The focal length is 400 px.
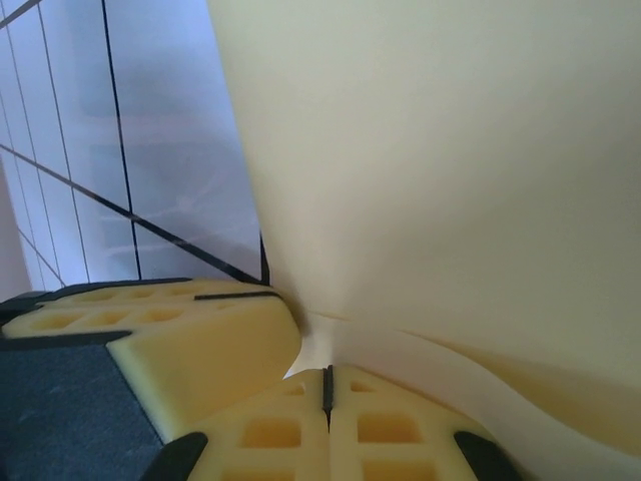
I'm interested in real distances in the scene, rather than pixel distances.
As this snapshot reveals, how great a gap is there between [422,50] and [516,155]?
23mm

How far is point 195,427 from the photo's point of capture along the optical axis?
6.5 centimetres

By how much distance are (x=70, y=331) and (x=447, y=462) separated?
0.252ft

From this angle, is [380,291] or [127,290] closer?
[380,291]

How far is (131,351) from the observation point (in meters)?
0.073

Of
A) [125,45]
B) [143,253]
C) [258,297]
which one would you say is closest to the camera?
[258,297]

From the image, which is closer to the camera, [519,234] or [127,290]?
[519,234]

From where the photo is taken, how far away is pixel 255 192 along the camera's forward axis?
10.5 cm

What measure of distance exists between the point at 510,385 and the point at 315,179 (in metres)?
0.055

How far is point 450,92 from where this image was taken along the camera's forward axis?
0.202ft

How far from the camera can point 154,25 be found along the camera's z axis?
12.5 centimetres

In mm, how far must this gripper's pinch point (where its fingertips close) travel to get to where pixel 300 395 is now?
18

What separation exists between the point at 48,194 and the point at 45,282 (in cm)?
15.4

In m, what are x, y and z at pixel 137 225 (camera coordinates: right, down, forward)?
(-0.081, -0.008, 0.175)

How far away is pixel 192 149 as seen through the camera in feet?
0.408

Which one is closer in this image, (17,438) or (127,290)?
(17,438)

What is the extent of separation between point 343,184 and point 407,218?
0.017 metres

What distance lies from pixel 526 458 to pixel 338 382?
0.035m

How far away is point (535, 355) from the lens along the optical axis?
6.1cm

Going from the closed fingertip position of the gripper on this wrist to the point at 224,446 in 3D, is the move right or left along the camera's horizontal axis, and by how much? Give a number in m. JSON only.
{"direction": "left", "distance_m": 0.016}

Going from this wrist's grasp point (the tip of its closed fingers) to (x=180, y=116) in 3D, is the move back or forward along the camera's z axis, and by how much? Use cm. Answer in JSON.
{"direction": "forward", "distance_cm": 3.2}

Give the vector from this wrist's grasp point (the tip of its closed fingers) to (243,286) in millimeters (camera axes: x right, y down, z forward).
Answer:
(-23, -23, 18)

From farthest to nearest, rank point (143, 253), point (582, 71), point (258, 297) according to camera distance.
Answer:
point (143, 253) > point (258, 297) > point (582, 71)

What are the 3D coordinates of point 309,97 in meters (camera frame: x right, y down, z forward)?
(-0.002, -0.031, 0.083)

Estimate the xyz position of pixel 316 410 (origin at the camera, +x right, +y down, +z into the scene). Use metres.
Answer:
(-0.001, 0.029, 0.070)

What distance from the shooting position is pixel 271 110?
9.3 centimetres

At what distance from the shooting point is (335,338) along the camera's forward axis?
9.5 centimetres
